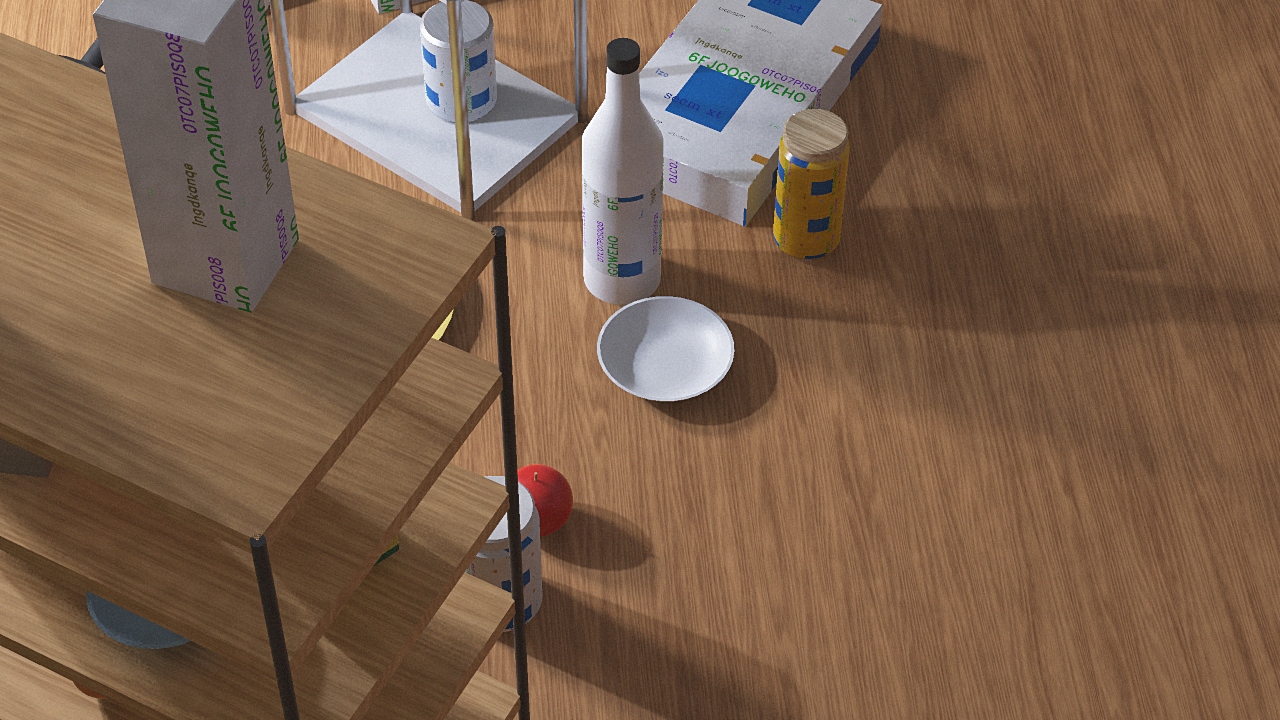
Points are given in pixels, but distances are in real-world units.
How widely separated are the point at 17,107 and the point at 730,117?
3.343 feet

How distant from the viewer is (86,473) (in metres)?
1.38

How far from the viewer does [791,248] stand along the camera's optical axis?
7.804 feet

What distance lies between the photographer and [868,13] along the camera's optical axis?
100.13 inches

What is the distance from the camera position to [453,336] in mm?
2322

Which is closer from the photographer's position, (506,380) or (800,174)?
(506,380)

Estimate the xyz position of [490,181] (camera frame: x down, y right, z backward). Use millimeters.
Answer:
(-181, -151, -2436)

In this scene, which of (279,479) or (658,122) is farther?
(658,122)

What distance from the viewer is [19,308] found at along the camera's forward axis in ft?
4.73

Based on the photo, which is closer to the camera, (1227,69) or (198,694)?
(198,694)

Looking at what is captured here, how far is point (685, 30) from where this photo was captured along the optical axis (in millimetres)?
2524

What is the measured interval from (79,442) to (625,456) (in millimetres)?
907

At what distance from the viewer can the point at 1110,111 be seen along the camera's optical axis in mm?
2530

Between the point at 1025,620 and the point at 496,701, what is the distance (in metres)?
0.51

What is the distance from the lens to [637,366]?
229.5 centimetres

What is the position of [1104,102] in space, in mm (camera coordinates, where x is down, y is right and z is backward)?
(-271, 490, -2538)

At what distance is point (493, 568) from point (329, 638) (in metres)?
0.42
